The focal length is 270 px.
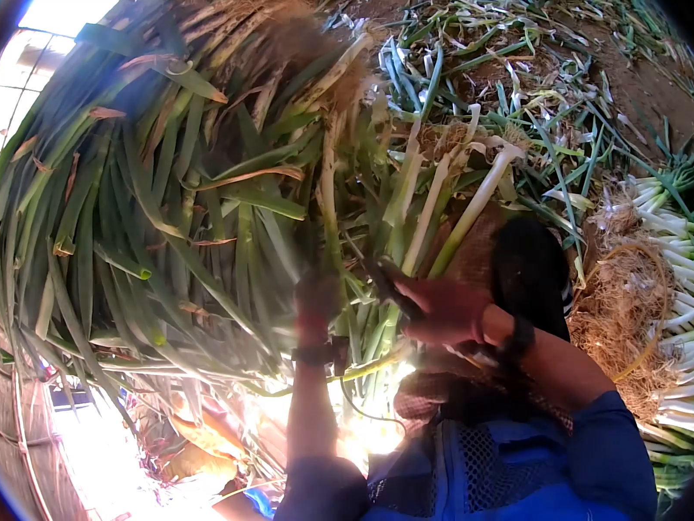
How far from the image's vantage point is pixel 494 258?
401 mm

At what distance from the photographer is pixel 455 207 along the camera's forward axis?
20.36 inches

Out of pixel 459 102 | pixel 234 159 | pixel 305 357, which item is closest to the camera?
pixel 305 357

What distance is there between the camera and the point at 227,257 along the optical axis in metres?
0.462

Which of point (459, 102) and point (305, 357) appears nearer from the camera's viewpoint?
point (305, 357)

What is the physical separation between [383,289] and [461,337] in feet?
0.447

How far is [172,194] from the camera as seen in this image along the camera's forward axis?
1.213 feet

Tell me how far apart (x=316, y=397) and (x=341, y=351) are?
0.284ft

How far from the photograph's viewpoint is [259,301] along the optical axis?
1.501ft

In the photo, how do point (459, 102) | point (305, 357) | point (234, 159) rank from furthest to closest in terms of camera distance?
point (459, 102) → point (234, 159) → point (305, 357)

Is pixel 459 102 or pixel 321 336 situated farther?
pixel 459 102

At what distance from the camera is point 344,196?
0.583 m

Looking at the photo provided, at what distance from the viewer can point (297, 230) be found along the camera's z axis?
1.750 feet

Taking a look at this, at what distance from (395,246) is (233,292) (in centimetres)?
33.7

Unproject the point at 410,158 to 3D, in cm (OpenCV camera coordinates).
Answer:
(13.4, -21.6, 52.3)

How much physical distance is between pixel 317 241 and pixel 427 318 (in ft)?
1.016

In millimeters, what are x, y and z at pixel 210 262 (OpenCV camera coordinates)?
(-265, 4, 467)

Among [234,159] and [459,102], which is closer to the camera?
[234,159]

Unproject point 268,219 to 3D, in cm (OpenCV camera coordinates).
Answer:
(-13.8, -7.3, 45.0)

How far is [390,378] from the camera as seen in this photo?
56.5cm

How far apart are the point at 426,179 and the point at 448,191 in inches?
2.59

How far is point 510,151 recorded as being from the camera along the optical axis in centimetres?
43.7

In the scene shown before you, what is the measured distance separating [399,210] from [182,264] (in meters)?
0.431
